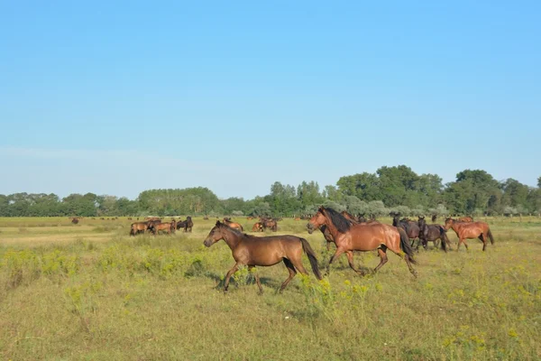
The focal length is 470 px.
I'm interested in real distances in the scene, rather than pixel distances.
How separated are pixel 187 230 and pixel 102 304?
3180cm

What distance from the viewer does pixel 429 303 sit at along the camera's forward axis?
9117 millimetres

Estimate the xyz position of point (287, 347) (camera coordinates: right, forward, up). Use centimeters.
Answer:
(24, 667, -239)

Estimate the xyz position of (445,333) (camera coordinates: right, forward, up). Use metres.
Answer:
(2.69, 7.15, -2.35)

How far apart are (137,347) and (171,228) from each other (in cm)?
2990

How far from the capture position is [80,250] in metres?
20.3

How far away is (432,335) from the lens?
22.9ft

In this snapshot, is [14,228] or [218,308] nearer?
[218,308]

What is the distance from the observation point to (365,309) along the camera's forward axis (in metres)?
8.64

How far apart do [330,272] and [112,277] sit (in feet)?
20.3

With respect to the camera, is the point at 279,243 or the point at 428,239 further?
the point at 428,239

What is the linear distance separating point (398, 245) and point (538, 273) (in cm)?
388

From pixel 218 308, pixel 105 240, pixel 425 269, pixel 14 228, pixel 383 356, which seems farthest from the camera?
pixel 14 228

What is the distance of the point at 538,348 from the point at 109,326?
21.3 feet

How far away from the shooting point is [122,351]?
6.73 m

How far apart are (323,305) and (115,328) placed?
3.50 meters

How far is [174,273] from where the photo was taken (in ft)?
43.5

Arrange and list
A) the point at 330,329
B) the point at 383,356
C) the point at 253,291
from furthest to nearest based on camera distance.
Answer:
the point at 253,291
the point at 330,329
the point at 383,356

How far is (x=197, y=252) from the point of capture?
19.1m

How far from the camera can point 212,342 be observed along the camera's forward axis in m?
7.03

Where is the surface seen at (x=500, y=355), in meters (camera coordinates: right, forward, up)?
(2.93, 5.92, -2.22)

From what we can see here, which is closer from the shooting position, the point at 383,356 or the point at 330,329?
the point at 383,356

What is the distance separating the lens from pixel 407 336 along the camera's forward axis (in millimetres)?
7047
